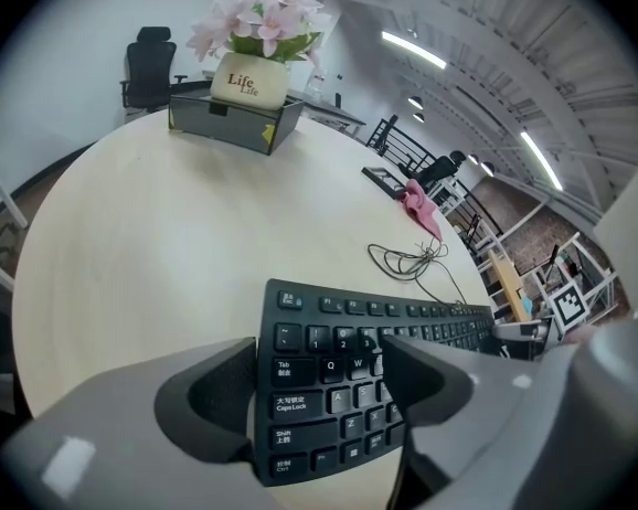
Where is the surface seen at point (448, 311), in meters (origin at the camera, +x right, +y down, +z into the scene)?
(0.135, 0.059, 0.140)

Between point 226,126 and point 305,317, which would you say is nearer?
point 305,317

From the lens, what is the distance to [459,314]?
162 millimetres

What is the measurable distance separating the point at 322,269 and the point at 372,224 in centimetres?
13.8

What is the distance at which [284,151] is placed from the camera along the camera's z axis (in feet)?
0.93

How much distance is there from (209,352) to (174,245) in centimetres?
10.4

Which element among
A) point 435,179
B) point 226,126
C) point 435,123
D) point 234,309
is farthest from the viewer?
point 435,123

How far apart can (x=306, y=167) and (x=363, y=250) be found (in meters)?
0.18

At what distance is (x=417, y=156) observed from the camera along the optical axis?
11.493 feet

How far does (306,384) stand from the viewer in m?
0.07

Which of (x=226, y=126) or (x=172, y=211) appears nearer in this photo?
(x=172, y=211)

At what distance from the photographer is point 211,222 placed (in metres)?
0.14

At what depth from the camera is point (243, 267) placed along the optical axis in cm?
12.9

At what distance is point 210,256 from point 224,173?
0.12 meters

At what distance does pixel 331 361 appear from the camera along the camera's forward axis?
0.09m

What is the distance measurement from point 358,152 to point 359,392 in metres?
0.61

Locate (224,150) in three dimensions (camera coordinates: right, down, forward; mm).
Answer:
(-144, -160, 213)

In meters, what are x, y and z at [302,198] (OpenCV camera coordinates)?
(-0.022, -0.077, 0.217)

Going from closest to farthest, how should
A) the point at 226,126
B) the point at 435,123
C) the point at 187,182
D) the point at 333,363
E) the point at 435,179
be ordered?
the point at 333,363
the point at 187,182
the point at 226,126
the point at 435,179
the point at 435,123

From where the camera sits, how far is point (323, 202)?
232 millimetres

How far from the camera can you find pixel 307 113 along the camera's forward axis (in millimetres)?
965

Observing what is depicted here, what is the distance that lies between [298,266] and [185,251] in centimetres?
9.7
